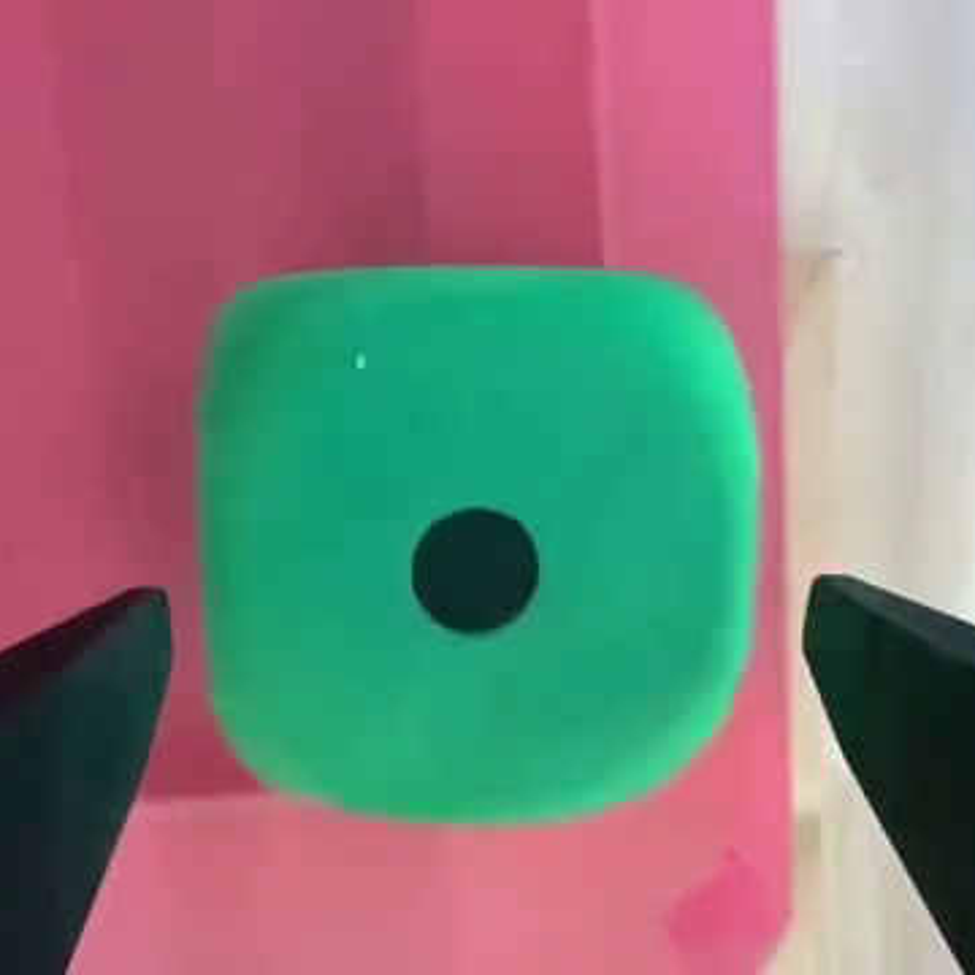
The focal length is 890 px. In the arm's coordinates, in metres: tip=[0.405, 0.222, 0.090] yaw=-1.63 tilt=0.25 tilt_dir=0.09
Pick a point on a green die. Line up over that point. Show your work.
Green die: pixel (478, 572)
Where the gripper would land: (507, 614)
Offset right in the image ≈ -0.003 m
Offset up in the image ≈ 0.006 m
Image right, in the arm's axes = (cos(yaw), sin(yaw)) = (cos(-1.63), sin(-1.63)) = (-0.059, -0.998)
Image up, in the arm's axes = (-sin(yaw), cos(yaw)) = (0.998, -0.059)
Move = offset right · image right + offset up · image up = -0.003 · (-0.059, -0.998) + 0.006 · (0.998, -0.059) = (0.006, 0.003) m
Target = tip + move = (0.405, 0.222) + (0.006, 0.003) = (0.411, 0.225) m
Distance to move = √(0.006² + 0.003²) = 0.007 m
Lined up before moving (within 0.02 m)? 0.007 < 0.02, so yes
